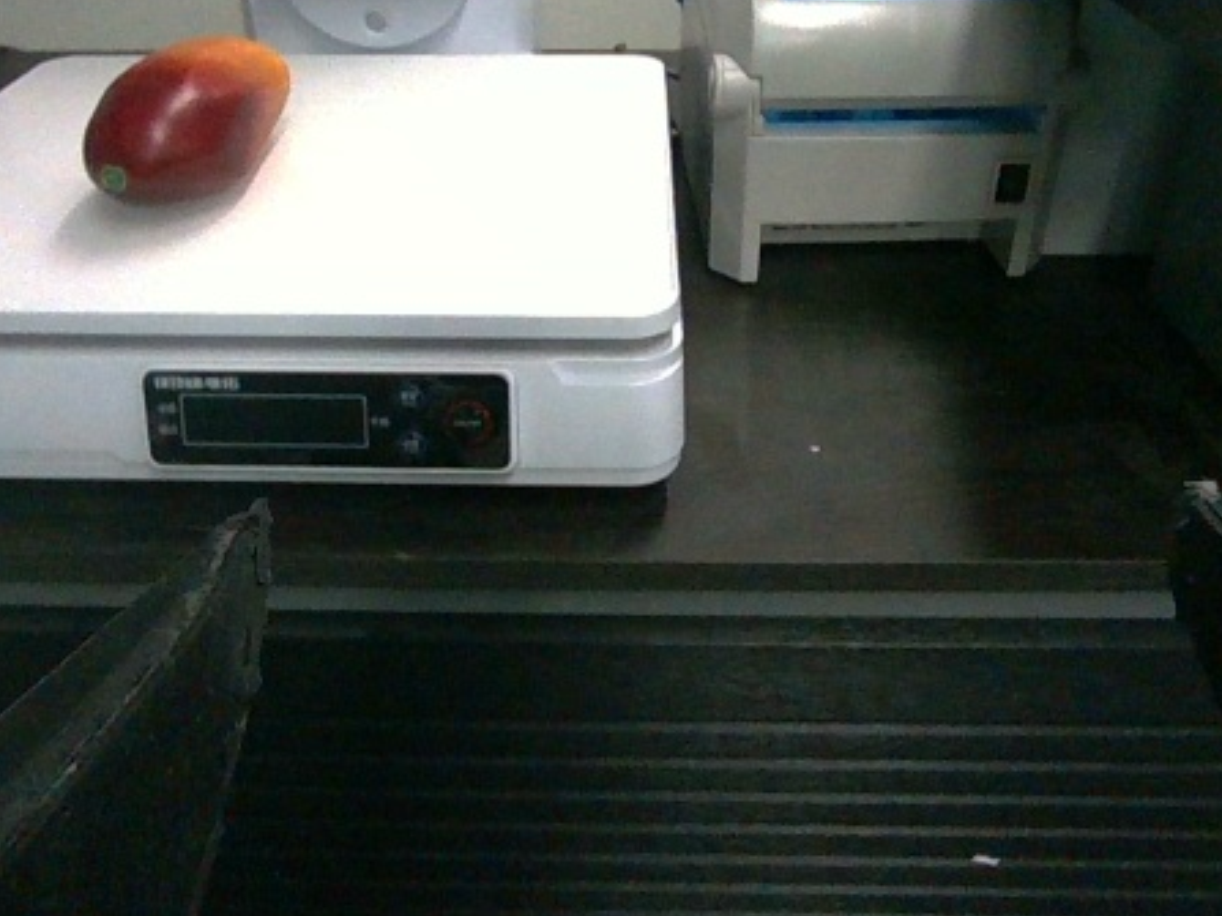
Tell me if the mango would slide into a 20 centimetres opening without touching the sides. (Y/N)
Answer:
Y.
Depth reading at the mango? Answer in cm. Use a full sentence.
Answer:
Measured from the camera, the mango is 42.3 centimetres away.
